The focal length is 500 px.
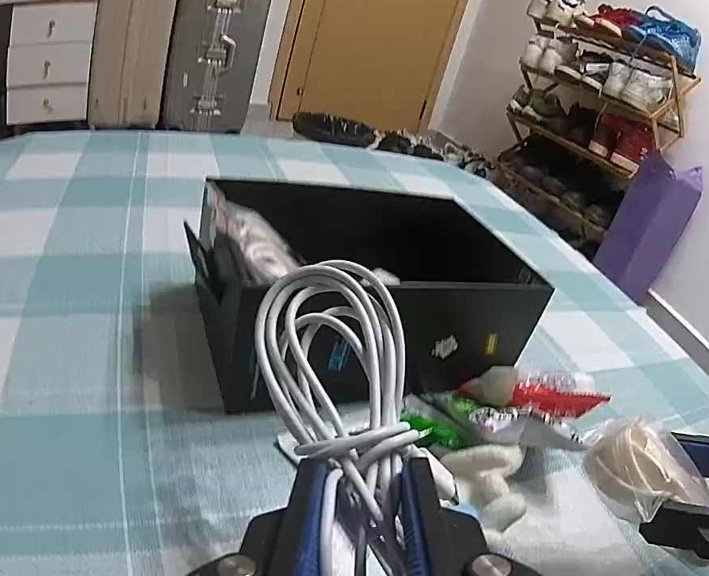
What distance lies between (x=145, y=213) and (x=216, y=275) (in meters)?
0.183

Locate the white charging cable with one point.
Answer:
[338,358]

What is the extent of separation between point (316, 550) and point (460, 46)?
111.74 inches

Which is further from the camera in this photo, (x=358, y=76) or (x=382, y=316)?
(x=358, y=76)

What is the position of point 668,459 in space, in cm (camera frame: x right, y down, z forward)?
(11.8, 6.1, 14.9)

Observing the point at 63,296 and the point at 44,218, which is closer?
the point at 63,296

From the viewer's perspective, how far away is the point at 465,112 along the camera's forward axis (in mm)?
2522

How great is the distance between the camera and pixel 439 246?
35.2cm

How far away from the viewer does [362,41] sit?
2328 millimetres

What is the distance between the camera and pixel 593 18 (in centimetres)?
137.7

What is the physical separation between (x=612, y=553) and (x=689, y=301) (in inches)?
60.92

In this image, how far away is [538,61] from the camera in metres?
1.615

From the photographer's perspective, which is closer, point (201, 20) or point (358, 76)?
point (201, 20)

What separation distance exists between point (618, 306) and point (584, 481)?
0.281 meters

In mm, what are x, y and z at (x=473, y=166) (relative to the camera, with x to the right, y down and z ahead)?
(522, -550, 2121)

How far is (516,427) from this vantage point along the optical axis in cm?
21.8

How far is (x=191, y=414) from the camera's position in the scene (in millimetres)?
217

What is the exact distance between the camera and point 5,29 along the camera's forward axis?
1.344m
